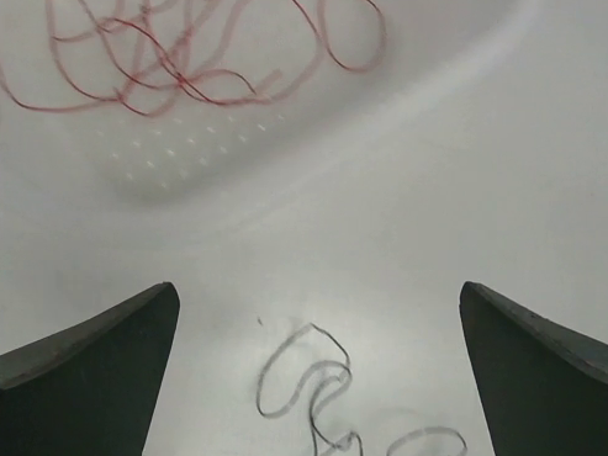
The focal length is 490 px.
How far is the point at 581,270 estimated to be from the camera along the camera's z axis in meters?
0.446

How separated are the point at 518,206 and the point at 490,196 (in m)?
0.031

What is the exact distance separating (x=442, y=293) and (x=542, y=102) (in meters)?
0.211

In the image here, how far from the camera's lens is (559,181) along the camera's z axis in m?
0.447

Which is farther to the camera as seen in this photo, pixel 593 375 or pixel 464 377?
pixel 464 377

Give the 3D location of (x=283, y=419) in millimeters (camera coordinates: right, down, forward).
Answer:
(-18, 148, 365)

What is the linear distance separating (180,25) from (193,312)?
21.8 centimetres

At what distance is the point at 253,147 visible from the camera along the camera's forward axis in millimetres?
379

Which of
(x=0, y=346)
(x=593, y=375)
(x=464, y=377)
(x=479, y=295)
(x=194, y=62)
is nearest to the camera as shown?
(x=593, y=375)

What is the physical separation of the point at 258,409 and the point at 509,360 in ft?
0.945

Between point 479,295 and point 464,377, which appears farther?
point 464,377

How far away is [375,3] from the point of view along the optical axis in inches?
16.28

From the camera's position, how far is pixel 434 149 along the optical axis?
41.7 cm

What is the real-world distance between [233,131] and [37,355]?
30.4 cm

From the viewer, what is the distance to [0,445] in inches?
2.71

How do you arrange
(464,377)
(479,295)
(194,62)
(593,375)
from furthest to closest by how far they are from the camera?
1. (464,377)
2. (194,62)
3. (479,295)
4. (593,375)

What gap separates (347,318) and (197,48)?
24.1cm

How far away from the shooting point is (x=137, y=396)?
0.383 feet

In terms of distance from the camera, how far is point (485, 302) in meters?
0.126

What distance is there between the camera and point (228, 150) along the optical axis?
37.4 cm

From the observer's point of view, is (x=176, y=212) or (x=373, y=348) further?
(x=373, y=348)

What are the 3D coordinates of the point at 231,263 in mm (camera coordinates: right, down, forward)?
(-58, 27, 367)

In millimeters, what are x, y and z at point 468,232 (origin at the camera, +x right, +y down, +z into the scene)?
(141, 4, 419)
